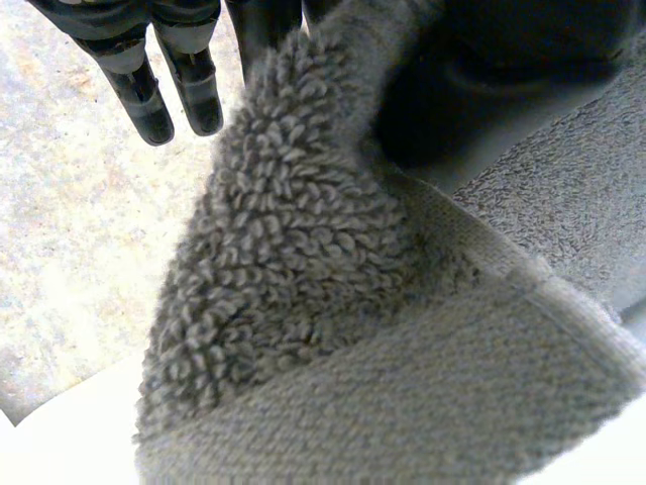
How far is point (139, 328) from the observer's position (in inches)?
25.45

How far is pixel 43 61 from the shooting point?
55.8 cm

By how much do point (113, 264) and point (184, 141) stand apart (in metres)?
0.225

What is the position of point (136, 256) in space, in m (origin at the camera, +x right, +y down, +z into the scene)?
(-0.301, 0.017, 0.634)

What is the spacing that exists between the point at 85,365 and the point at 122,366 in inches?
2.52

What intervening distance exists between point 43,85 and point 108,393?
44.5cm

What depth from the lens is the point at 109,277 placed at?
621 millimetres

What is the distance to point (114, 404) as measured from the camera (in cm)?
49.7

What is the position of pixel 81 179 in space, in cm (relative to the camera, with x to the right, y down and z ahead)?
(-36.6, -10.0, 59.2)

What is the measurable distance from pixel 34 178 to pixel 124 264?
0.568 ft

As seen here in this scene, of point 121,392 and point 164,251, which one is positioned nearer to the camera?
point 121,392

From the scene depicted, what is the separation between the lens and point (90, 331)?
2.028 ft

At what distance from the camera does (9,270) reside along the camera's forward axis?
0.568 m

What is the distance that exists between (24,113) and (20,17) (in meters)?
0.127

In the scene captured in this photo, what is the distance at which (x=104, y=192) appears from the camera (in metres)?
0.606

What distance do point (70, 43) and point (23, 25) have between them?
5.5 cm

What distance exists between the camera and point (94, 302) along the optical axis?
616 mm

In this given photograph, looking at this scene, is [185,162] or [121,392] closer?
[121,392]

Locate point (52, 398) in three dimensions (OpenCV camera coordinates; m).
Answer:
(-0.418, 0.235, 0.605)

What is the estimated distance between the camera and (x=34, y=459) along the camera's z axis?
0.447m
